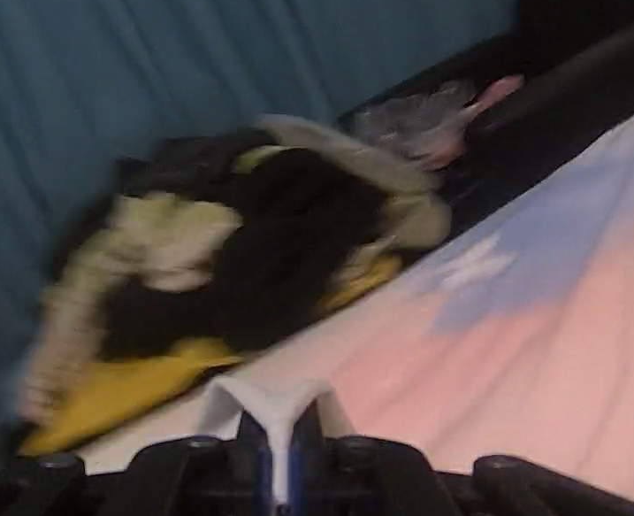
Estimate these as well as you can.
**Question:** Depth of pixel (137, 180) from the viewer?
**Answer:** 1.273 metres

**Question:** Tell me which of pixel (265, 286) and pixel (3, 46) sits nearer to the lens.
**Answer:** Pixel (265, 286)

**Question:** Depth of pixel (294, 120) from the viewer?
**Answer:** 1.124 metres

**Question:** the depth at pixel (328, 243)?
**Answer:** 1.025 metres

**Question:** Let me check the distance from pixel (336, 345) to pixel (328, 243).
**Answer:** 0.555 metres

